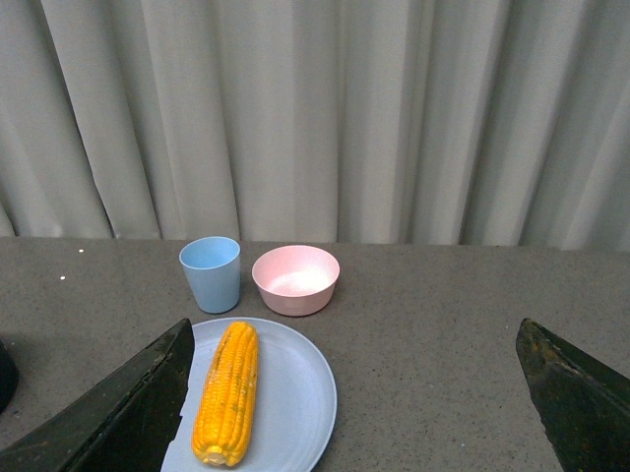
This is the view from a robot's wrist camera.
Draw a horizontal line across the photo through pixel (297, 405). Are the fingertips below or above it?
above
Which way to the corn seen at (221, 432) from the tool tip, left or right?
left
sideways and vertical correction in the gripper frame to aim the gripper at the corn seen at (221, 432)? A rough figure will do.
left 9 centimetres, down 23 centimetres
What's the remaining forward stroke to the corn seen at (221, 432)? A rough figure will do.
around 12 centimetres
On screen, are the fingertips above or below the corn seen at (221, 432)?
above
